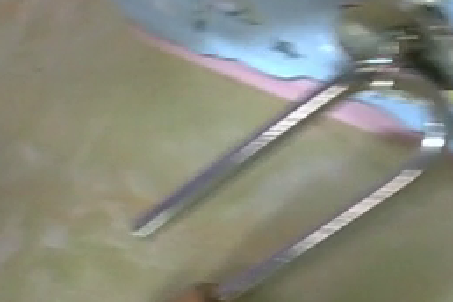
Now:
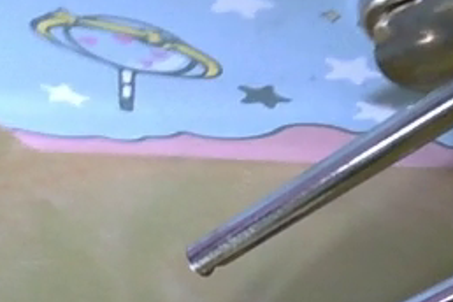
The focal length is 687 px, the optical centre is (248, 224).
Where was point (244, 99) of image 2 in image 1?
moved
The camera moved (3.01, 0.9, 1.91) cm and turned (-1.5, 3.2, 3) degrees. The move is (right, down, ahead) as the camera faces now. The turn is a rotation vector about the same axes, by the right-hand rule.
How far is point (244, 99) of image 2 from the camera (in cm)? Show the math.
In image 1: it moved, so can't triangulate
Depth by eye ≈ 9.2 cm
